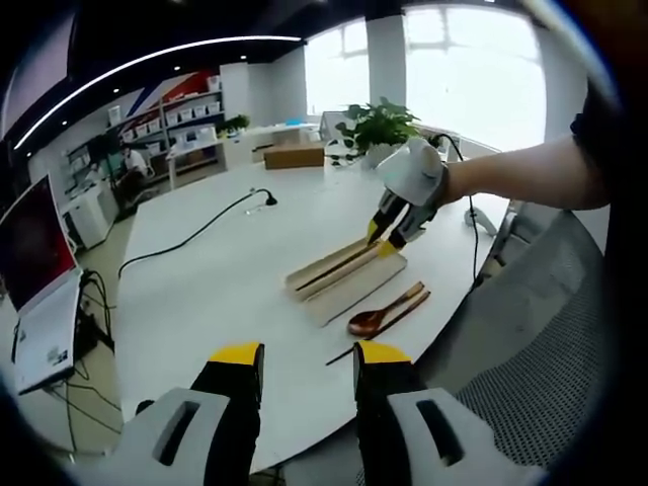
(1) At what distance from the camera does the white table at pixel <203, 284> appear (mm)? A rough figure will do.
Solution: Approximately 408 mm
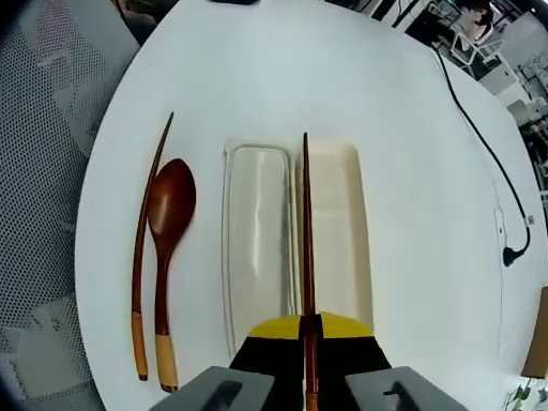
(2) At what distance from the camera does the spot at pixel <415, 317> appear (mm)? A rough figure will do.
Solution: Approximately 181 mm
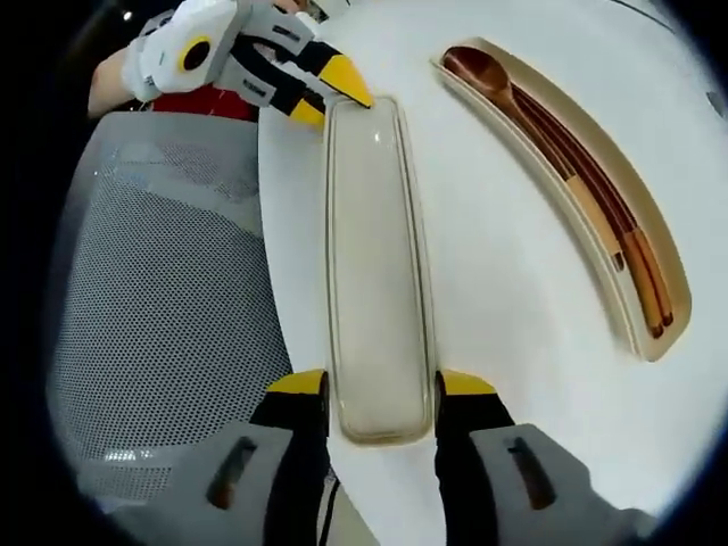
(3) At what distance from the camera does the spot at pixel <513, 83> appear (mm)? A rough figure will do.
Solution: Approximately 103 mm
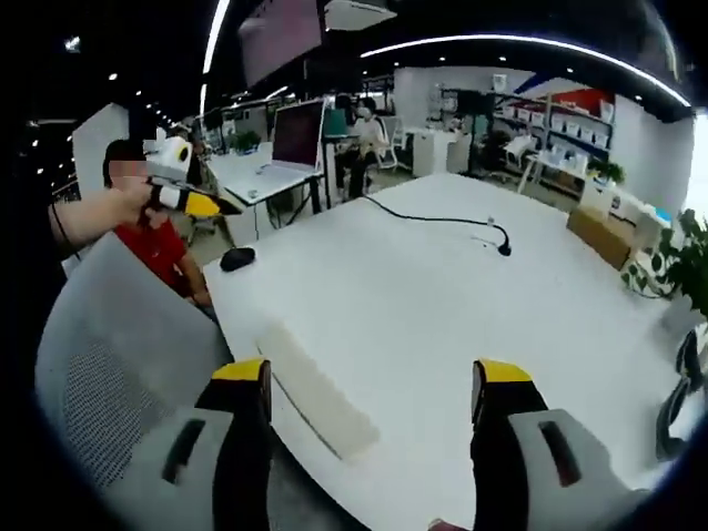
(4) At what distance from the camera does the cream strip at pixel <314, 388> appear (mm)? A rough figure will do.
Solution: Approximately 298 mm
